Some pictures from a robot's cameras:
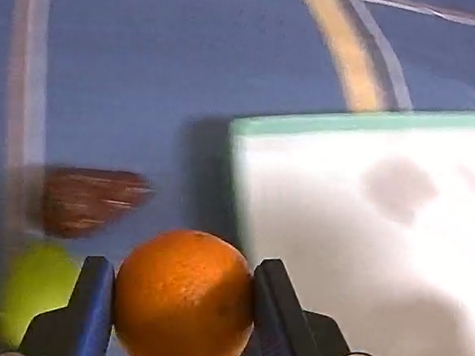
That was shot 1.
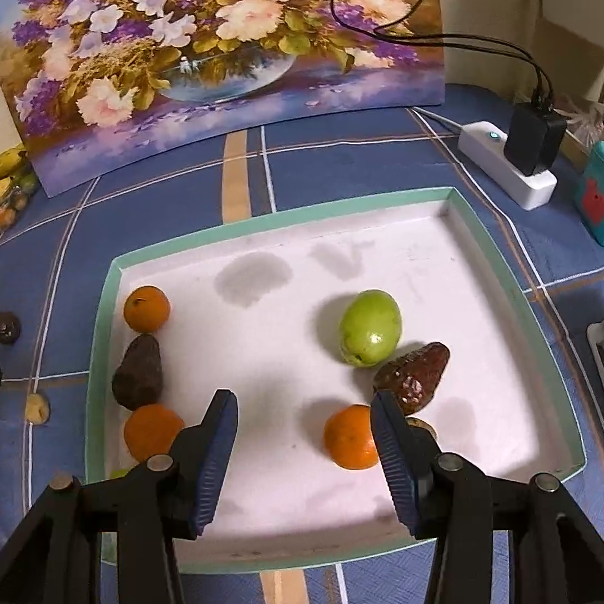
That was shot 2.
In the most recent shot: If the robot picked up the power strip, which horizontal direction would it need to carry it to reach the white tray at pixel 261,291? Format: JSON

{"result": "left"}

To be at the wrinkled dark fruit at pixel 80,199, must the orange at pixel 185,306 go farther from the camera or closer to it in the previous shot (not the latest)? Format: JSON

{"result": "farther"}

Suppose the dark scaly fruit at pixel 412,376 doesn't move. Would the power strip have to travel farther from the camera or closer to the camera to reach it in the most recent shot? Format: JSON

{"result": "closer"}

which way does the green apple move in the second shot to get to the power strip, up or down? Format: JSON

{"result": "up"}

